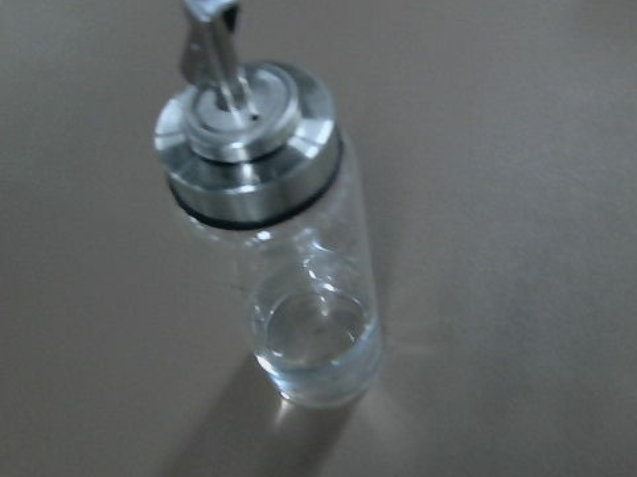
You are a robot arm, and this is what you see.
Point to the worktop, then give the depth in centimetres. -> (564, 167), 33.9 centimetres
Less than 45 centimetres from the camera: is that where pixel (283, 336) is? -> yes
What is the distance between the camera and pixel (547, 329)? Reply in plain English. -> Pixel (547, 329) is at a depth of 29.2 centimetres.
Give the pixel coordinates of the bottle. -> (268, 235)
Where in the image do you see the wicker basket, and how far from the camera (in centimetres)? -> I can't see the wicker basket here.
